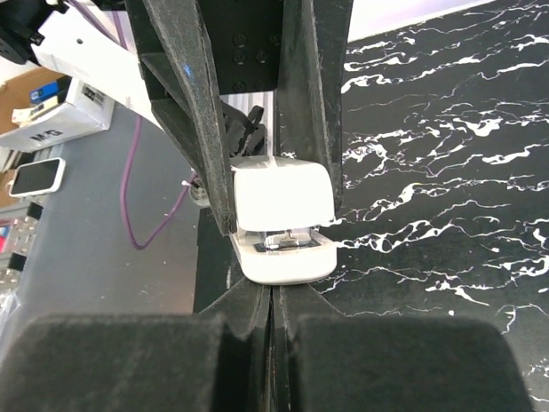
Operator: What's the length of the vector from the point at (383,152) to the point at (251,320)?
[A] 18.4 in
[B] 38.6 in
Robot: A
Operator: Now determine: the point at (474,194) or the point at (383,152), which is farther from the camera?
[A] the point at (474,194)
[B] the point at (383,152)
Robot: B
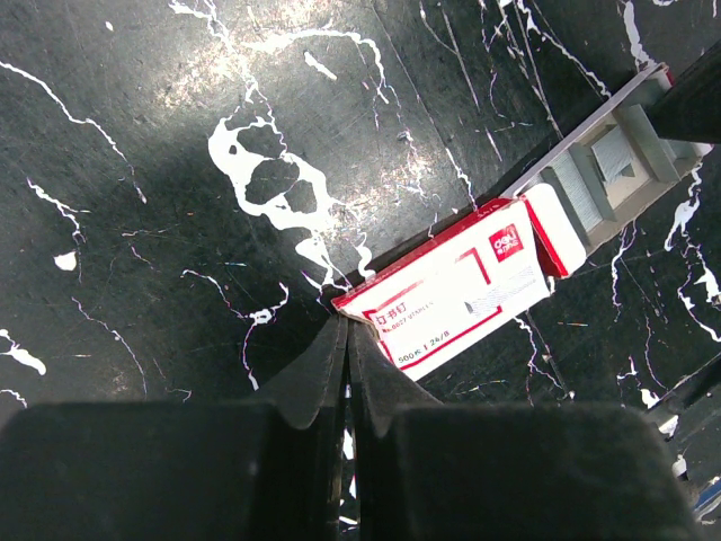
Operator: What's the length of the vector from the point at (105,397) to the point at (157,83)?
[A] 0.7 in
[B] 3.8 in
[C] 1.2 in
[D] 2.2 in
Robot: B
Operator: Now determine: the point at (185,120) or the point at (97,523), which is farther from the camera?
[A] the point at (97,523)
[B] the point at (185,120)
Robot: B
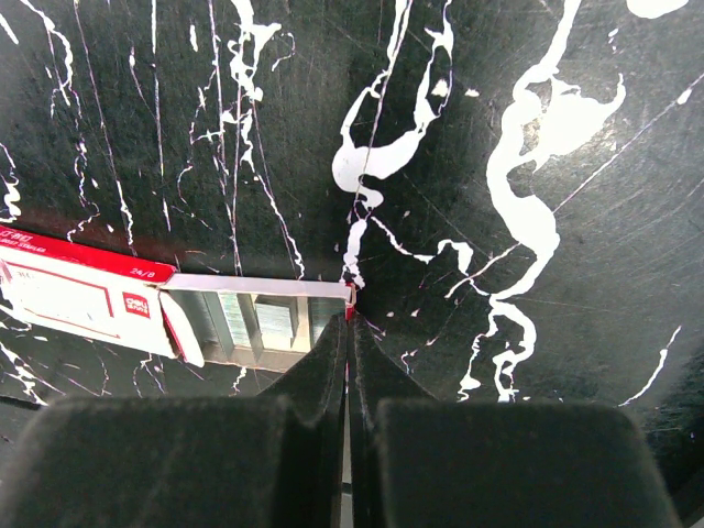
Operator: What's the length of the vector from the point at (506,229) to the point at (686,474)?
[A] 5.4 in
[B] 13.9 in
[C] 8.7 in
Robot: A
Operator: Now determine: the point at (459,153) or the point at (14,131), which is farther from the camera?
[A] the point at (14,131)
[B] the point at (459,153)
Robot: A
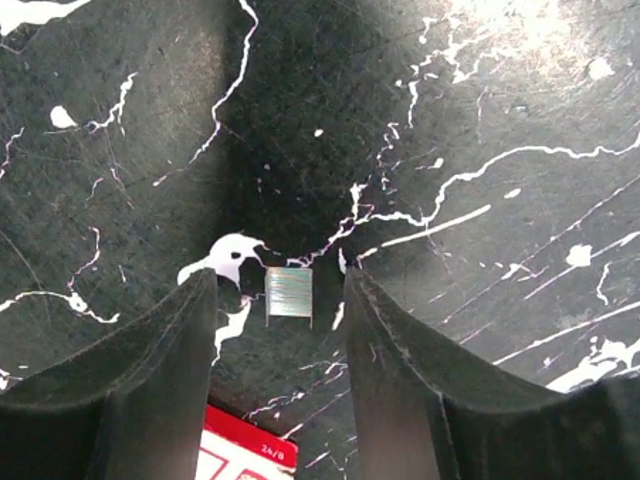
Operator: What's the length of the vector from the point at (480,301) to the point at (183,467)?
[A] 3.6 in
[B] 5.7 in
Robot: A
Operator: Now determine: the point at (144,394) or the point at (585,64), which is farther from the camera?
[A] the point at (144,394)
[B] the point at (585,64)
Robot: B
